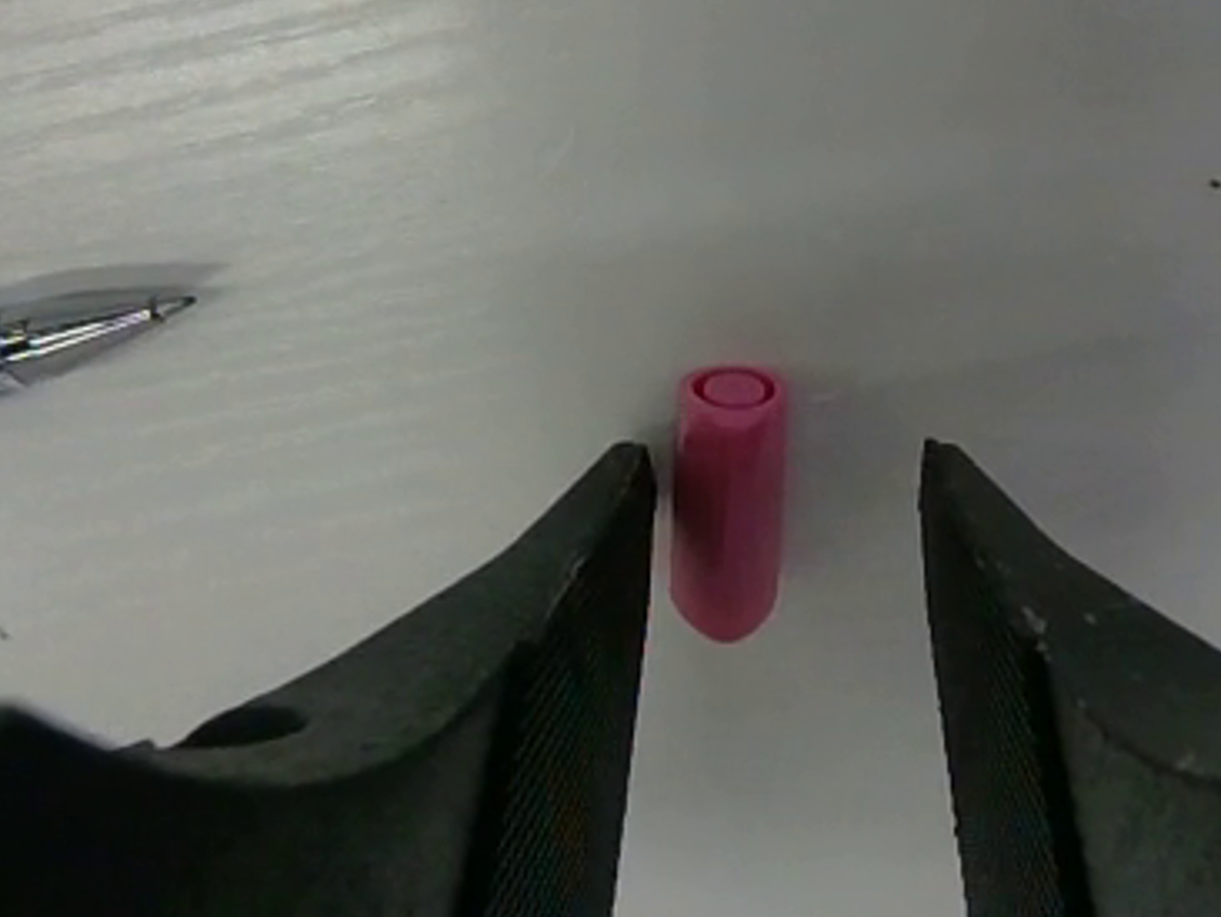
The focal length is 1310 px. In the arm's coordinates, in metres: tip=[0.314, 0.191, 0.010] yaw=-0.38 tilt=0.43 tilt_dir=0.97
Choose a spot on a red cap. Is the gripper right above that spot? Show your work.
Red cap: at (728, 498)
Going straight down, the gripper lands at: (778, 492)
Error right in the image ≈ -0.006 m
Error up in the image ≈ 0.001 m
Image right, in the arm's axes = (cos(yaw), sin(yaw)) = (cos(-0.38), sin(-0.38)) = (0.929, -0.371)
Image up, in the arm's axes = (-sin(yaw), cos(yaw)) = (0.371, 0.929)
Move = error right * image right + error up * image up = -0.006 * (0.929, -0.371) + 0.001 * (0.371, 0.929) = (-0.005, 0.003) m
Target = tip + move = (0.314, 0.191) + (-0.005, 0.003) = (0.309, 0.194) m
Distance to move = sqrt((-0.005)^2 + 0.003^2) = 0.006 m
Lined up (within 0.02 m)? 0.006 < 0.02, so yes
